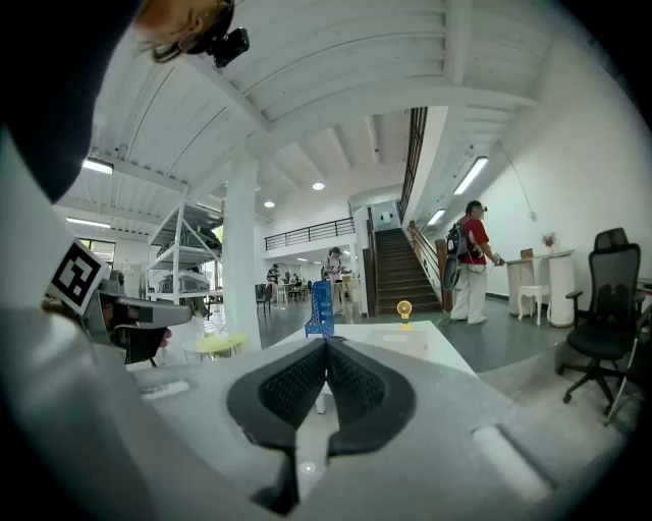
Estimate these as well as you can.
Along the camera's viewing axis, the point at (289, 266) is 8.88 metres out.
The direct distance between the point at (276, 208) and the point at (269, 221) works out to 0.95 metres.
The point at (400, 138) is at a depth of 5.16 metres.
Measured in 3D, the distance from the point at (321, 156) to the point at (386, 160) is 3.24 metres.
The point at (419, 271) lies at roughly 3.55 metres from the camera.
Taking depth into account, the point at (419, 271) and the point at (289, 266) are 7.02 metres apart.
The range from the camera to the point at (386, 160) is 6.58 metres.
